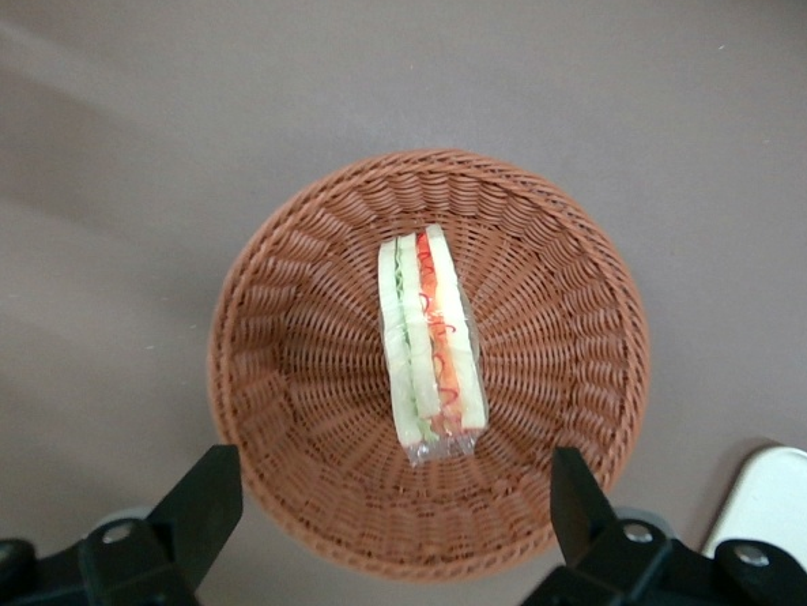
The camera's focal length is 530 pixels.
Q: Determine which of the sandwich and the basket at pixel column 301, row 402 is closer to the gripper's fingertips and name it.
A: sandwich
Q: If the robot picked up the tray at pixel column 802, row 526, would it need to carry it left or right to reach the sandwich?
A: left
Q: Up or down in the image: which way must the tray at pixel column 802, row 526 move to reach the sandwich?
A: up
